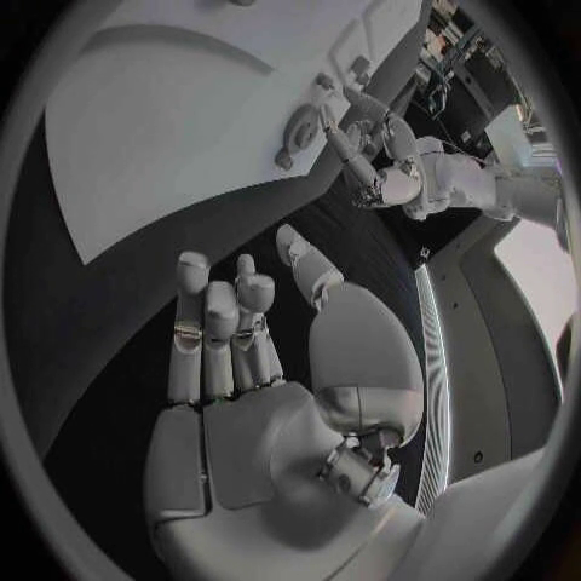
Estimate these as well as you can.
Assess if point (297, 134) is at a larger distance from the camera than point (178, 191). -> Yep
Assess if point (211, 240) is at a larger distance from the camera than point (377, 225). -> Nope
Assess if point (165, 225) is at a larger distance from the camera than point (352, 276). -> Nope
How far does point (391, 285) lie from the point of view of this shot, in mm? -> Approximately 1785 mm
Point (297, 134) is how far from point (211, 240), in mm? -> Approximately 165 mm
Distance, point (377, 225) to point (178, 191), in mm? -> Approximately 2541 mm
